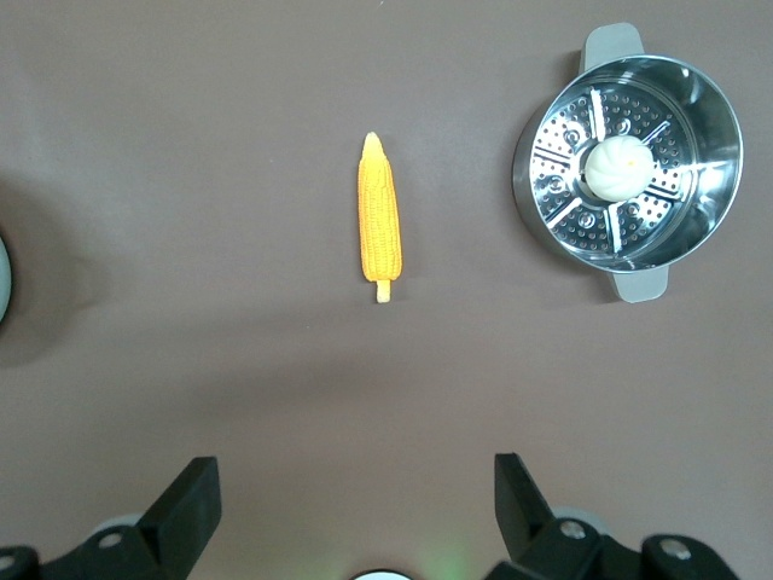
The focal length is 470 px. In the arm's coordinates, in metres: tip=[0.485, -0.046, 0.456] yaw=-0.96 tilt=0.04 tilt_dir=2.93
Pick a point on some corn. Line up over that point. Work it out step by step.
Corn: at (378, 219)
Going straight down, the gripper lands at: (387, 291)
Offset right in the image: about -0.008 m
Offset up in the image: about 0.090 m
Image right, in the arm's axes = (cos(yaw), sin(yaw)) = (cos(-0.96), sin(-0.96)) = (0.574, -0.819)
Image up, in the arm's axes = (-sin(yaw), cos(yaw)) = (0.819, 0.574)
Move = offset right * image right + offset up * image up = -0.008 * (0.574, -0.819) + 0.090 * (0.819, 0.574) = (0.069, 0.058) m
Goal = tip + move = (0.485, -0.046) + (0.069, 0.058) = (0.554, 0.012) m
Length of the move = sqrt(0.069^2 + 0.058^2) = 0.090 m
Lined up already (within 0.02 m)? 0.090 >= 0.02, so no
